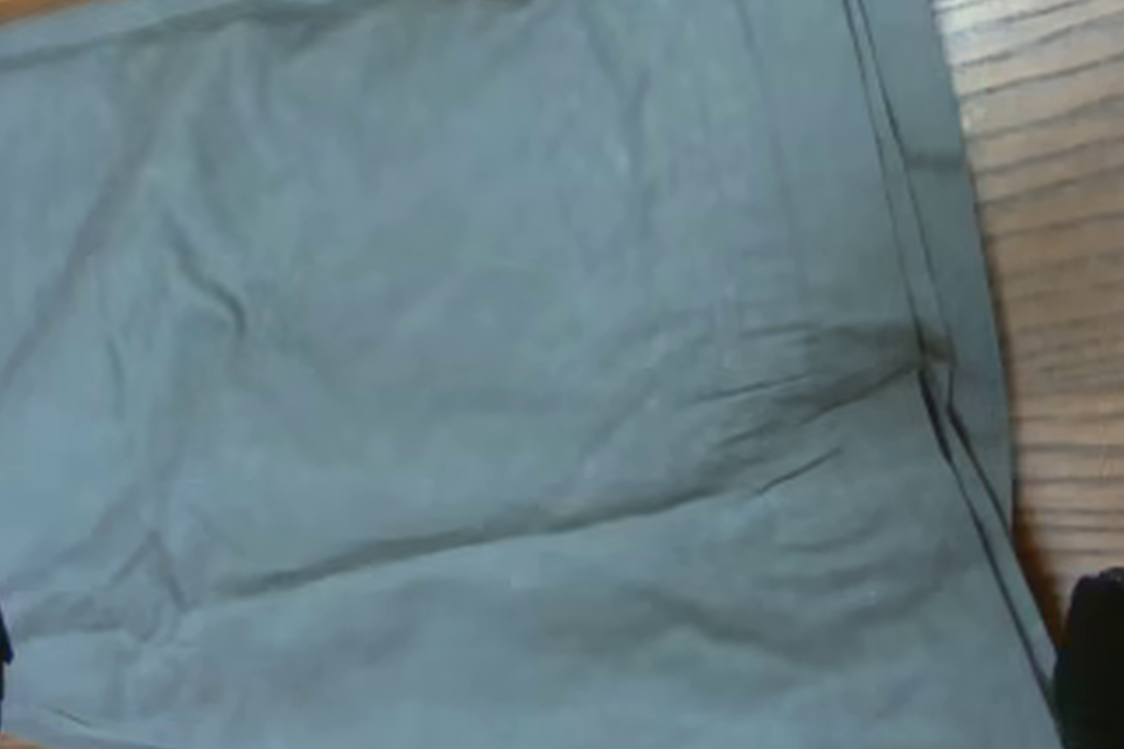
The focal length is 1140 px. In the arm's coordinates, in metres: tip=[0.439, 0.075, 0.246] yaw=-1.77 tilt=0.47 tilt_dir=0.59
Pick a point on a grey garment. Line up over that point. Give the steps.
Grey garment: pixel (365, 302)
Spot straight below the gripper: (825, 249)
Error right in the image: about -0.144 m
Error up in the image: about -0.025 m
Image right, in the arm's axes = (cos(yaw), sin(yaw)) = (cos(-1.77), sin(-1.77)) = (-0.198, -0.980)
Image up, in the arm's axes = (-sin(yaw), cos(yaw)) = (0.980, -0.198)
Move = error right * image right + error up * image up = -0.144 * (-0.198, -0.980) + (-0.025) * (0.980, -0.198) = (0.004, 0.146) m
Goal = tip + move = (0.439, 0.075) + (0.004, 0.146) = (0.443, 0.221) m
Length of the move = sqrt(0.004^2 + 0.146^2) = 0.146 m
Lined up to begin with (within 0.02 m)? 0.146 >= 0.02, so no
